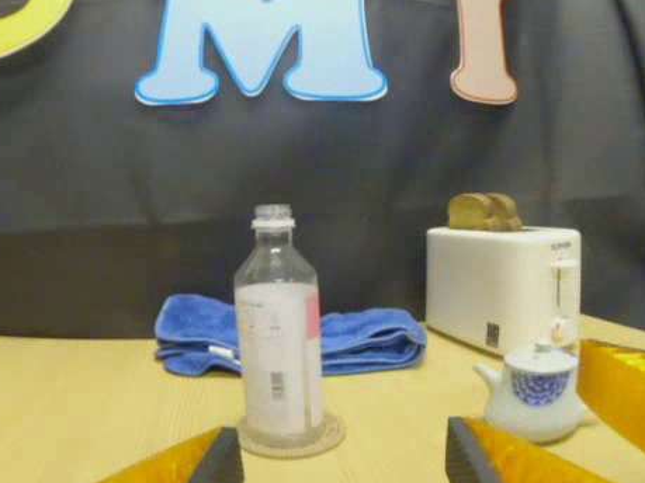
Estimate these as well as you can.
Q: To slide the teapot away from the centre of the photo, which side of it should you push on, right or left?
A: Left
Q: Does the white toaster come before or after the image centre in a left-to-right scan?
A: After
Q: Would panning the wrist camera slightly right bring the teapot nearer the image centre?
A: Yes
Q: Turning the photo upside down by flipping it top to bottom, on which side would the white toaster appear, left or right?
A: Right
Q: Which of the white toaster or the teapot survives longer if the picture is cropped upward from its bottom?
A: The white toaster
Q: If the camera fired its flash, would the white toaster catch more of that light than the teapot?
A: No
